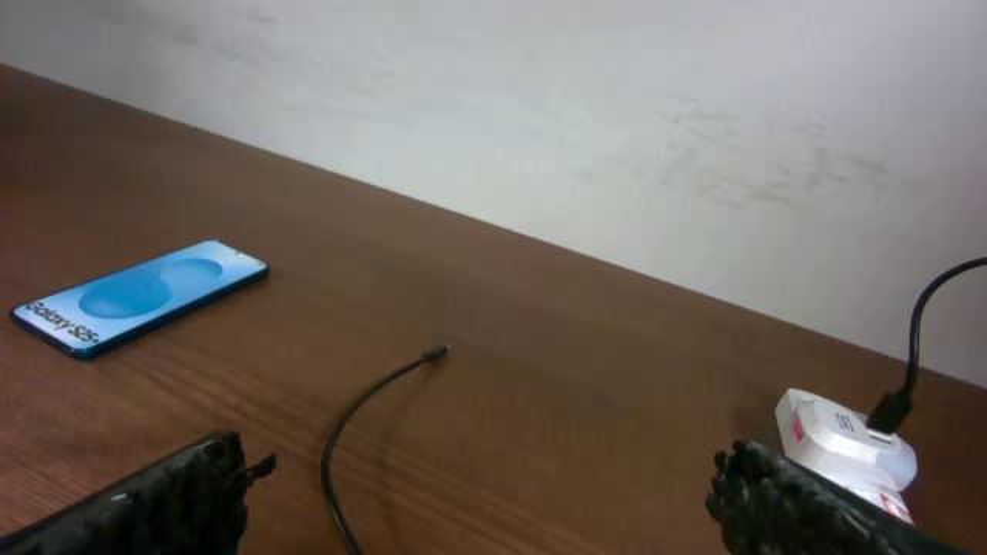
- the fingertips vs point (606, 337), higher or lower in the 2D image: Lower
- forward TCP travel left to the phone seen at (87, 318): 22 cm
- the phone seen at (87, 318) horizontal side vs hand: Left
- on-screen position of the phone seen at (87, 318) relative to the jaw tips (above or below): Above
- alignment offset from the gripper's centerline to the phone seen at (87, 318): Left by 28 cm, then down by 10 cm
